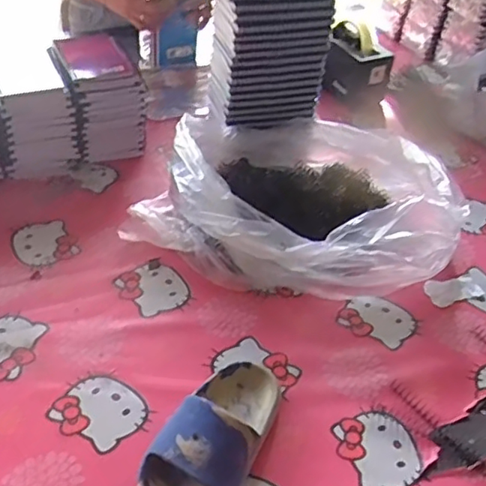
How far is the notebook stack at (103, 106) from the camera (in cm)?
86.0
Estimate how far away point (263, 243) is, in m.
0.691
